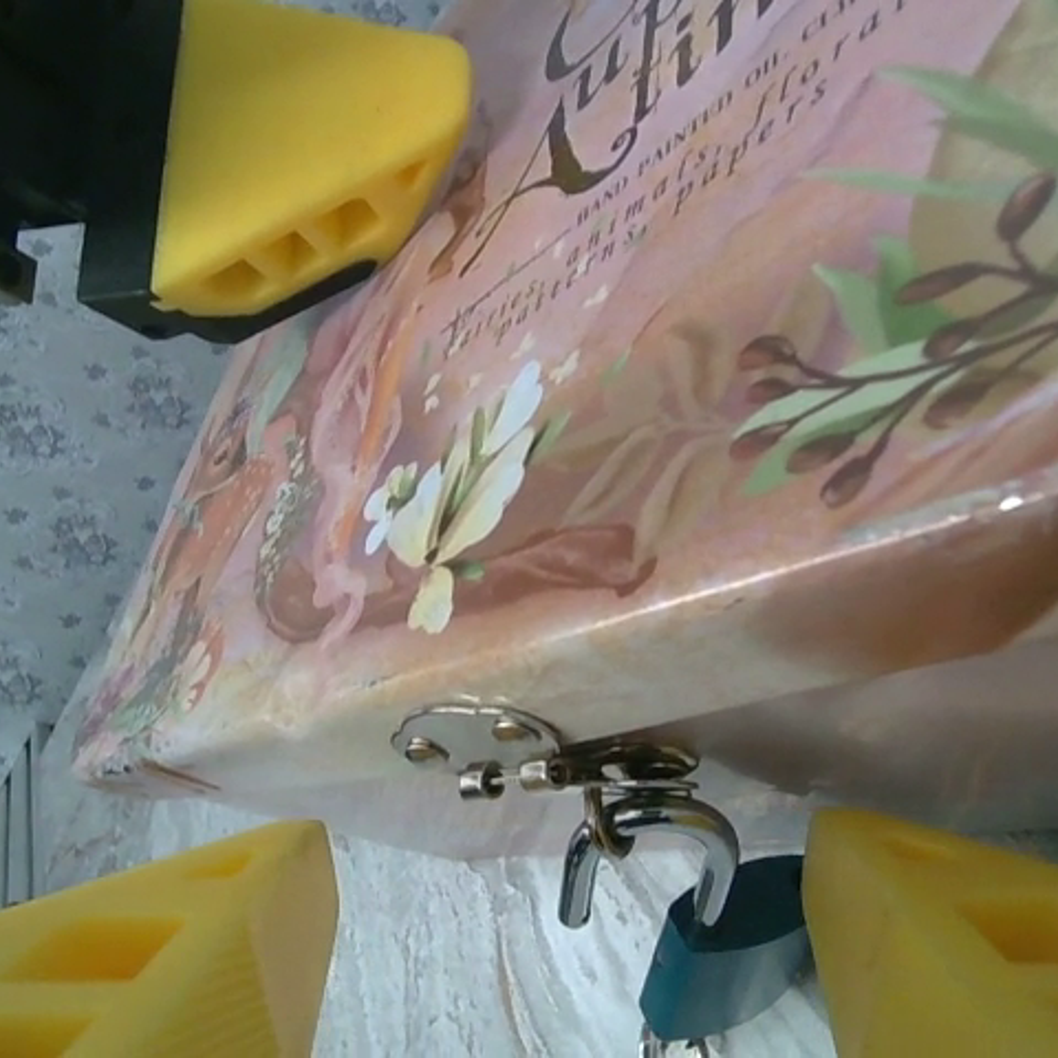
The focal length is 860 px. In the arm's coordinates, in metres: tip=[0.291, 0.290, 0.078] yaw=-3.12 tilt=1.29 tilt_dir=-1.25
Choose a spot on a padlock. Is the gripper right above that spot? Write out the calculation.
Padlock: pixel (715, 975)
Spot straight below the gripper: (709, 903)
Error right in the image ≈ -0.010 m
Error up in the image ≈ -0.005 m
Image right, in the arm's axes = (cos(yaw), sin(yaw)) = (cos(-3.12), sin(-3.12)) = (-1.000, -0.022)
Image up, in the arm's axes = (-sin(yaw), cos(yaw)) = (0.022, -1.000)
Move = error right × image right + error up × image up = -0.010 × (-1.000, -0.022) + (-0.005) × (0.022, -1.000) = (0.010, 0.005) m
Target = tip + move = (0.291, 0.290) + (0.010, 0.005) = (0.301, 0.295) m
Length of the move = √(0.010² + 0.005²) = 0.011 m
Lined up (within 0.02 m)? 0.011 < 0.02, so yes
